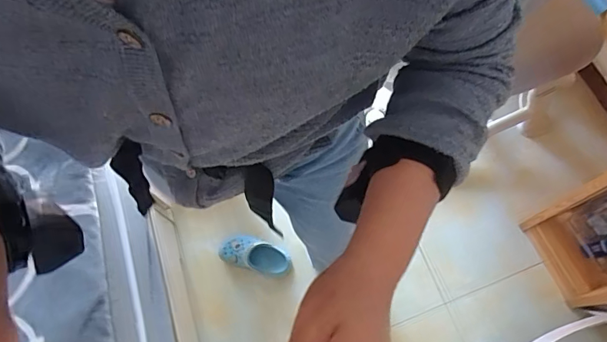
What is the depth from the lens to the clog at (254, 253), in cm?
120.9
